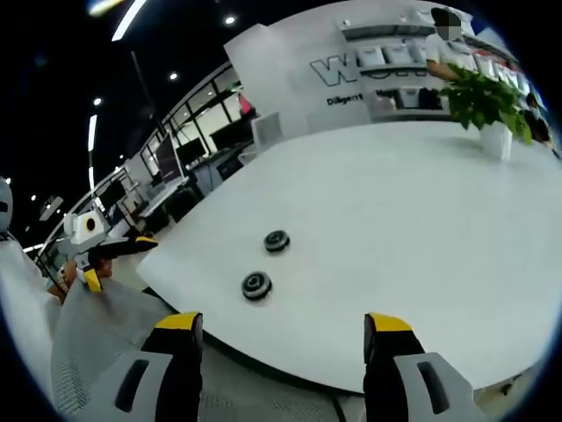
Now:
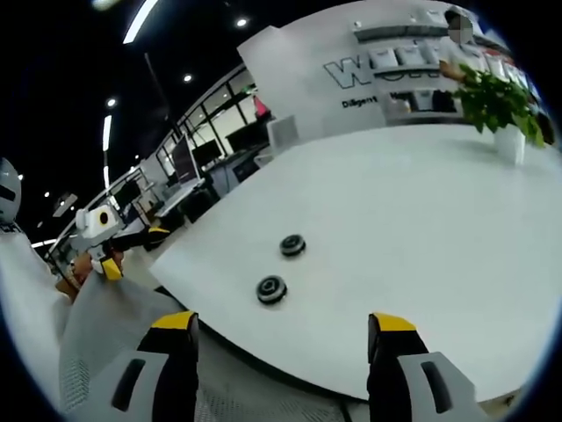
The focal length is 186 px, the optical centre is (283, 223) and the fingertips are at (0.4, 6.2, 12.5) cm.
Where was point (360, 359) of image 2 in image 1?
[352, 355]
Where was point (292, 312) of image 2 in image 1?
[278, 308]
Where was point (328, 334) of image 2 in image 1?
[316, 330]
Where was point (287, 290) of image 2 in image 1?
[272, 286]
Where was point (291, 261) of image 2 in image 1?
[276, 257]
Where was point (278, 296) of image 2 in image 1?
[263, 292]
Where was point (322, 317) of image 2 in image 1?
[309, 313]
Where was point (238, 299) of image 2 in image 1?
[223, 296]
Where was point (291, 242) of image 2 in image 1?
[275, 237]
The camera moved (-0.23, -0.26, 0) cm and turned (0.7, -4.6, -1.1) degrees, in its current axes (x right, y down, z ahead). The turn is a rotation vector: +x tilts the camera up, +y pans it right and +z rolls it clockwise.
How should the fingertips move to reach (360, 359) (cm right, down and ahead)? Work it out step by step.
In image 1: (352, 355)
Lens distortion: too large to triangulate
Estimated depth ≈ 13.5 cm
Right of the camera ≈ 7.6 cm
Down from the camera ≈ 13.3 cm
From the fingertips = (right, down, depth) − fingertips = (7.6, 13.3, 13.5) − (0.4, 6.2, 12.5) = (7.2, 7.1, 1.0) cm
Is that point where the fingertips would close? no
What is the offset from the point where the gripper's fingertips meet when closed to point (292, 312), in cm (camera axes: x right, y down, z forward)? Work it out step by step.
In image 1: (278, 308)
Lens distortion: small
With the camera's turn undone = (278, 308) rotated by (-0.7, 4.6, 1.1) degrees = (291, 311)
Disparity in x = 291 − 292 = -1 px, too small to triangulate
Estimated depth ≈ 21.6 cm
Right of the camera ≈ 1.2 cm
Down from the camera ≈ 11.2 cm
From the fingertips = (right, down, depth) − fingertips = (1.2, 11.2, 21.6) − (0.4, 6.2, 12.5) = (0.8, 5.0, 9.1) cm
Is that point where the fingertips would close? no
